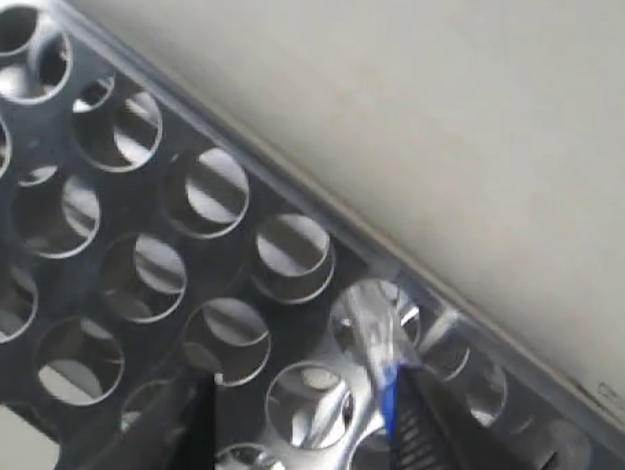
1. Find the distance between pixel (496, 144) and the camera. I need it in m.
0.248 meters
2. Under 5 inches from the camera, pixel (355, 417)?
No
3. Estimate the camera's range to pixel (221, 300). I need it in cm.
16.6 centimeters
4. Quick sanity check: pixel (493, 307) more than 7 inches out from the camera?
Yes
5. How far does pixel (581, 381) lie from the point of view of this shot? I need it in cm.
25.6 centimeters
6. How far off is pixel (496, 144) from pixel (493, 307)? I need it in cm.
6.0 centimeters
